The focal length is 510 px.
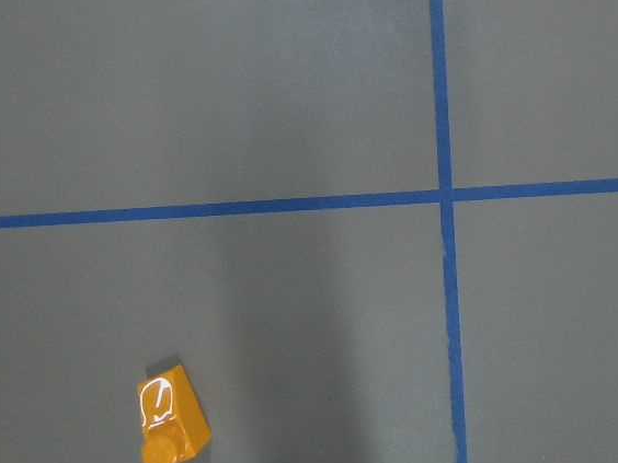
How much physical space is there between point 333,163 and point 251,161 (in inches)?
2.57

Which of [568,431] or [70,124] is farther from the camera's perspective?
[70,124]

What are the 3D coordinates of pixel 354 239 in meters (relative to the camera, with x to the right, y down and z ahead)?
(0.035, 0.006, 0.391)

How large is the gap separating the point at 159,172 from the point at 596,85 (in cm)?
34.1

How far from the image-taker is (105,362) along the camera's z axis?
0.420 metres

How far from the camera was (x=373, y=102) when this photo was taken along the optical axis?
0.388m

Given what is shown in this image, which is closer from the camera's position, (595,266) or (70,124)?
(595,266)

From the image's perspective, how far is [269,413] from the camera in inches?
15.81

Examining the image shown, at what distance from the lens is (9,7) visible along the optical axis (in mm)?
428

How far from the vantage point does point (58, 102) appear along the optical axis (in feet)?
1.388

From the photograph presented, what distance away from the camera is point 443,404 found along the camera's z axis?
15.08 inches

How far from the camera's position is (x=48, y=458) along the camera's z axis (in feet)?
1.402

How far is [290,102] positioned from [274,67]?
3.1 cm

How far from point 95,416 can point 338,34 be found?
363 millimetres

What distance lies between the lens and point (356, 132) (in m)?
0.390

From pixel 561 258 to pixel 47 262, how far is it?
407 millimetres

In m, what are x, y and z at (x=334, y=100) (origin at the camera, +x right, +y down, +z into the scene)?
(0.020, -0.102, 0.392)

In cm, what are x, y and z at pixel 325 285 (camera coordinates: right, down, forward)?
(1.3, 4.2, 39.4)

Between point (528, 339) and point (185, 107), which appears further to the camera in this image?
point (185, 107)

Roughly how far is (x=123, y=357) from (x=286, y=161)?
8.13 inches

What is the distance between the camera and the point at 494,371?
378 millimetres
